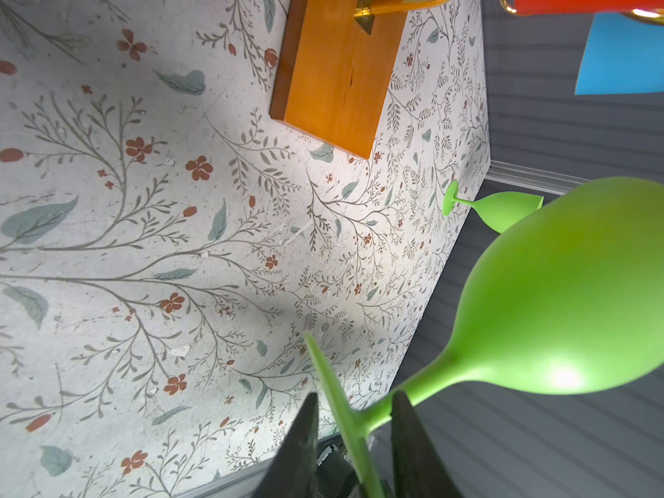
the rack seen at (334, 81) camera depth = 0.232 metres
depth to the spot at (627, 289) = 0.087 metres
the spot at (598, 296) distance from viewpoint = 0.089 metres
